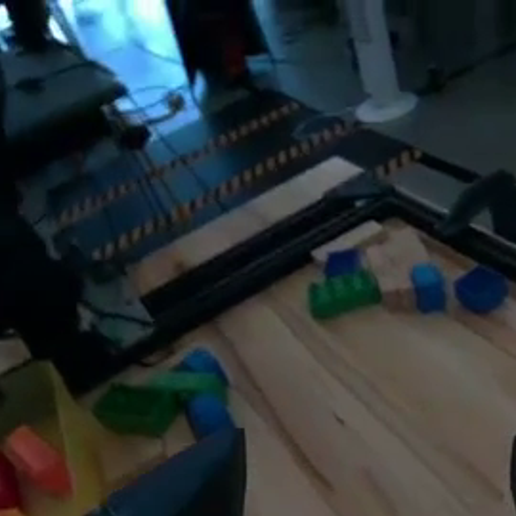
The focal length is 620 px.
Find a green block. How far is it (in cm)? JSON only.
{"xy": [136, 409], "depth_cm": 50.1}
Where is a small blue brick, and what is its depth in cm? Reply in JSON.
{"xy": [425, 274], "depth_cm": 54.7}
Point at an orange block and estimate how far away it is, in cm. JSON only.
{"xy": [39, 461], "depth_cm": 48.2}
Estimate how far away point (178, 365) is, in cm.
53.7
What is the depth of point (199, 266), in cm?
67.1
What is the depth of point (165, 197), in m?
2.770
